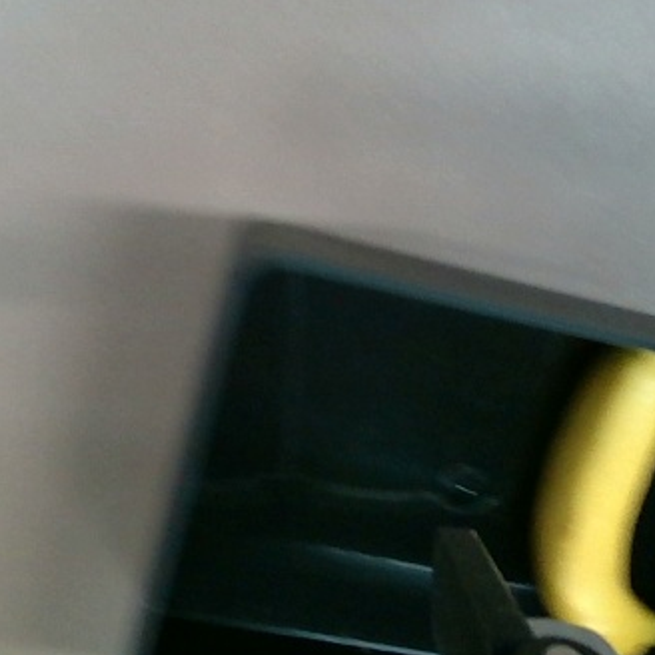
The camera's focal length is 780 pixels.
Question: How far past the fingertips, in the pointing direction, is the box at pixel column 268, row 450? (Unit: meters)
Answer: 0.226 meters

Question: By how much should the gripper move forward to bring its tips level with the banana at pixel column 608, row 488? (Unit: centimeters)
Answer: 19.8 centimeters

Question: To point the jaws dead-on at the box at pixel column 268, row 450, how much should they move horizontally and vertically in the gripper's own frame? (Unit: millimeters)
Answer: right by 17 millimeters, down by 46 millimeters

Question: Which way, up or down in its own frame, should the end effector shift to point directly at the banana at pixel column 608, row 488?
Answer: down

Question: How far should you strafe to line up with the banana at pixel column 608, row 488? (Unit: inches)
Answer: right by 7.0 inches

